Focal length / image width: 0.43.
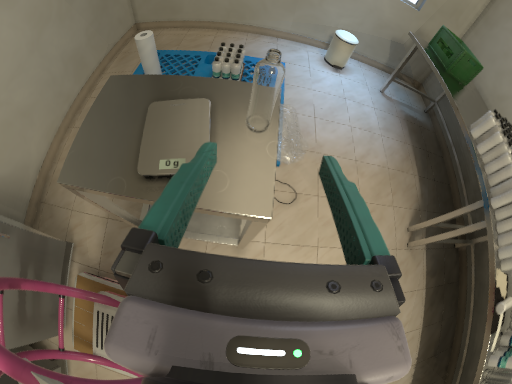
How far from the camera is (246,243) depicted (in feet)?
3.027

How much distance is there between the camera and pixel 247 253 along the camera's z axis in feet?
3.960

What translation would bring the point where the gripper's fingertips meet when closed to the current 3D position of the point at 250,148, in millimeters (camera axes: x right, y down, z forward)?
(-23, -78, 351)

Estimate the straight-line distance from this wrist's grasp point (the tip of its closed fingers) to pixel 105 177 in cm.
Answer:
46.5

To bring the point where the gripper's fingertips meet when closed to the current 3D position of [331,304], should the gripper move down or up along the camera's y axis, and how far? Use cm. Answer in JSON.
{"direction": "down", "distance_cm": 5.7}

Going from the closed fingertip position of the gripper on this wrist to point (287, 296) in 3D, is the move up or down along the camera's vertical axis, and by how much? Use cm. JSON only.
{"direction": "down", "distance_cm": 5.4}

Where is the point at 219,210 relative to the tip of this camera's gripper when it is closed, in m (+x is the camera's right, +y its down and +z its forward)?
(-0.087, 0.065, 0.290)

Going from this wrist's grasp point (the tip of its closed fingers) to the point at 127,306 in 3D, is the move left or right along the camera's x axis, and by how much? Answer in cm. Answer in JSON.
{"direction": "left", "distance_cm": 4.3}

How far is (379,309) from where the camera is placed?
0.050 meters

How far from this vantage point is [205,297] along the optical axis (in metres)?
0.051

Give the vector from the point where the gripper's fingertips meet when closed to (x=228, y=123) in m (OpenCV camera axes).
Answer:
(-0.080, -0.148, 0.368)

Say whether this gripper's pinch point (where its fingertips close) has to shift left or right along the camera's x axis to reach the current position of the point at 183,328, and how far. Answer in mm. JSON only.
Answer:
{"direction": "left", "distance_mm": 27}

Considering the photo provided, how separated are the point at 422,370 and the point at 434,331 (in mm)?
364

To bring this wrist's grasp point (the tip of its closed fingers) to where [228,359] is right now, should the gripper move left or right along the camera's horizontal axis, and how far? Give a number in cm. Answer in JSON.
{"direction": "left", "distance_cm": 1.6}

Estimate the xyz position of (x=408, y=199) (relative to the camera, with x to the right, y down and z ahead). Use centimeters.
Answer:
(125.6, 6.2, 149.7)

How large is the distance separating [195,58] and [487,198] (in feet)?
7.106

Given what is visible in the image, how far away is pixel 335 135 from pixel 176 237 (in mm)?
1693

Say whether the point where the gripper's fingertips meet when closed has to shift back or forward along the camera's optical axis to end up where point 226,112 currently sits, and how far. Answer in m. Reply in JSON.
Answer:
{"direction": "forward", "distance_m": 0.379}

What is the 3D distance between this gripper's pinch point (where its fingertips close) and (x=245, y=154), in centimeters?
35.1

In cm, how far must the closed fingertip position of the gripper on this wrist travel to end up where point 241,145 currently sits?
36.4
